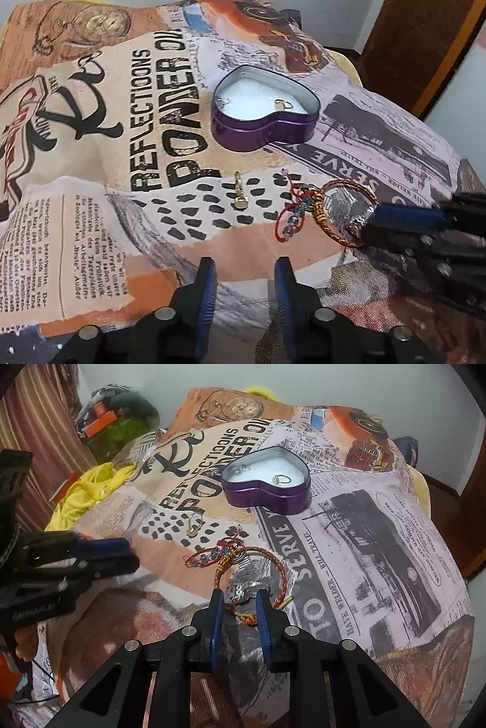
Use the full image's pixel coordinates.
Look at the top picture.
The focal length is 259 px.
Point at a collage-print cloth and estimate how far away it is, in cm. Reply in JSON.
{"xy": [78, 224], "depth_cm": 12.5}
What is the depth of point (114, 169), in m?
0.177
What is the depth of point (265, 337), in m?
0.111
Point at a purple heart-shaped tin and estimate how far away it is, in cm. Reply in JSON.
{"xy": [263, 127], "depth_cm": 20.9}
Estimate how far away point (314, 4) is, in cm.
137.2
